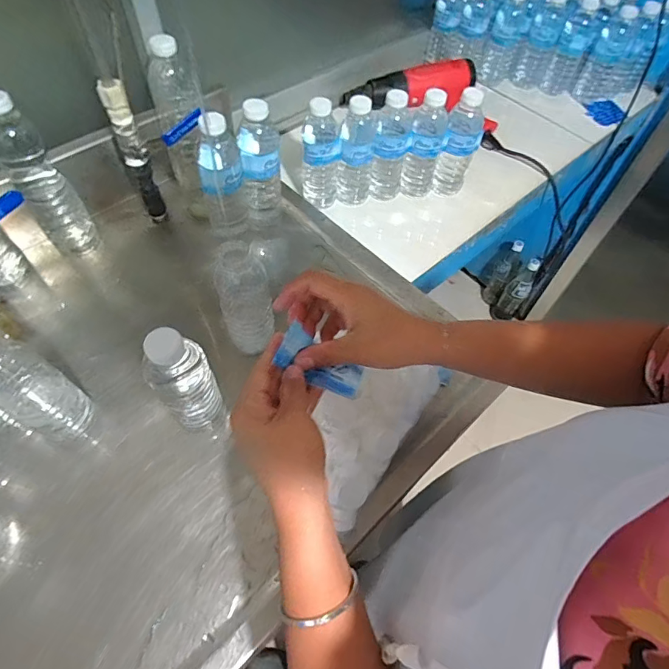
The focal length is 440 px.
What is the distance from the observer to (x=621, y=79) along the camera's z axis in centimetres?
95.1

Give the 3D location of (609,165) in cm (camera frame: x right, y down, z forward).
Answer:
(71.2, -43.5, 114.2)

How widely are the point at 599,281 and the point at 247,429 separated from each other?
210.3cm

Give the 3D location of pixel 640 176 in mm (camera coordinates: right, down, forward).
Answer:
(853, -440, 1228)

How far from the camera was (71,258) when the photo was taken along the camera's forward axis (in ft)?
2.079

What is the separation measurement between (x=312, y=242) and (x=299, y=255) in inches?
1.37

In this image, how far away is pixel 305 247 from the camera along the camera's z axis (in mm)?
664

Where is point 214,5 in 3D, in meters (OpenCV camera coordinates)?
(-0.279, -0.766, 1.051)

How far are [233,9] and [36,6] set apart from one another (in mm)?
515

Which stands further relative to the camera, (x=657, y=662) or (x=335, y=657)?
(x=335, y=657)

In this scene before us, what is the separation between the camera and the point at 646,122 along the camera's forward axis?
1012 mm

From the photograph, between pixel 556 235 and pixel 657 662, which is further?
pixel 556 235

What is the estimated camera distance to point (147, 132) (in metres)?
0.645

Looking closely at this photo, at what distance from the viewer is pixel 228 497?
1.562 ft

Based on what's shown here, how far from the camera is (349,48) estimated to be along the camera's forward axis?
1.209 m

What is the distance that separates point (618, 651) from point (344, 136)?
666mm

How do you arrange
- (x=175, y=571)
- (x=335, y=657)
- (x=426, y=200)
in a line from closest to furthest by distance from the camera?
(x=335, y=657), (x=175, y=571), (x=426, y=200)

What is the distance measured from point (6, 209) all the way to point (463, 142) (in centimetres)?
62.4

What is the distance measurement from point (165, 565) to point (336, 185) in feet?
1.982

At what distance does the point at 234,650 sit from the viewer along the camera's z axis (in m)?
0.393

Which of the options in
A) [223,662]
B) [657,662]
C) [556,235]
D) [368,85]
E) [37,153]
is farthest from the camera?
[556,235]

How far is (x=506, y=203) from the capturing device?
34.24 inches

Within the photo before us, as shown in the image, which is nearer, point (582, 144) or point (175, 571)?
point (175, 571)
